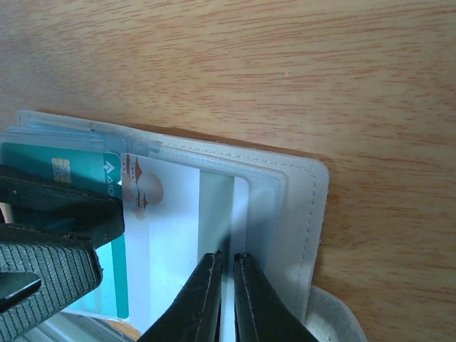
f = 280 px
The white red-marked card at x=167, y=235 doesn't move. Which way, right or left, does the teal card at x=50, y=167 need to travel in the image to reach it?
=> right
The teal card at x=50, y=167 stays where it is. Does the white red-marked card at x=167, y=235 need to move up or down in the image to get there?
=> up
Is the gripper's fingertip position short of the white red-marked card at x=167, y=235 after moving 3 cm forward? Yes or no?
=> no
